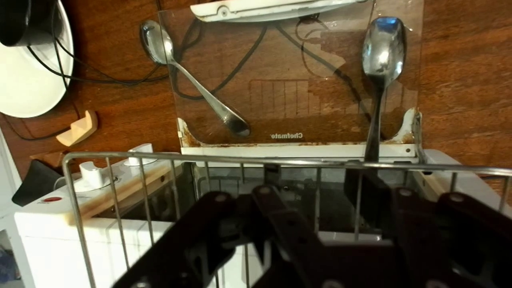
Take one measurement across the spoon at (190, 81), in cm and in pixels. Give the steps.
Real size ≈ 19.1 cm
Edges: (141, 25), (238, 135)
Size in pixels = √((238 - 141)² + (135 - 25)²) = 147 px
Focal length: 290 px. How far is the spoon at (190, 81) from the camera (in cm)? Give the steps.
Depth = focal length · real size / size in pixels = 290 · 19.1 / 147 = 37.7 cm
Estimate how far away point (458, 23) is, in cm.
29.8
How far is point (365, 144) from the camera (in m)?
0.32
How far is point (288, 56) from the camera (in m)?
0.34
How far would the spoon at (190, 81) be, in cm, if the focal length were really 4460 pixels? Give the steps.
Depth = focal length · real size / size in pixels = 4460 · 19.1 / 147 = 579.5 cm
